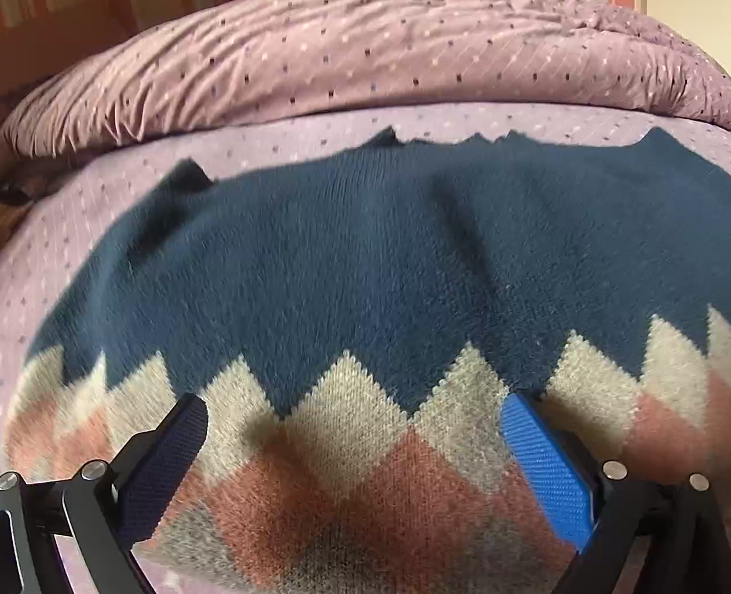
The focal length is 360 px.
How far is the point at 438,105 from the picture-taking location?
0.389m

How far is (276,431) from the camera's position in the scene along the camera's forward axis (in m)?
0.126

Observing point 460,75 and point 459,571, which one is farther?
point 460,75

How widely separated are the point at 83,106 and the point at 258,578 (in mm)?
660

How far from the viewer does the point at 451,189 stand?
0.183m

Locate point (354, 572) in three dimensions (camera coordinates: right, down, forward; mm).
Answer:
(-3, 94, 96)

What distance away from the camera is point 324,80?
38.2 cm

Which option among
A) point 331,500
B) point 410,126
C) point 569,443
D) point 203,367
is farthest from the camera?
point 410,126

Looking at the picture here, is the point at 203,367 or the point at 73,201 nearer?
the point at 203,367

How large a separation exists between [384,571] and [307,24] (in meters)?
0.540

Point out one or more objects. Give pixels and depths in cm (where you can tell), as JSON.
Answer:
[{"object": "sweater", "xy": [380, 284]}, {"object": "bed", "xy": [79, 203], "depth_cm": 36.6}]

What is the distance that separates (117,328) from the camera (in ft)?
0.502

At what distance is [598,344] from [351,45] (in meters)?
0.418

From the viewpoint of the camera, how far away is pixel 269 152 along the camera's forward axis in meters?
0.345

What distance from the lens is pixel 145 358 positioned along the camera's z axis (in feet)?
0.467

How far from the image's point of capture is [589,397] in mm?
116

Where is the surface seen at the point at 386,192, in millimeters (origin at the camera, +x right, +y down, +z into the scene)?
(11, -56, 188)

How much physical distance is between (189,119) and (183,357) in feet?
1.401
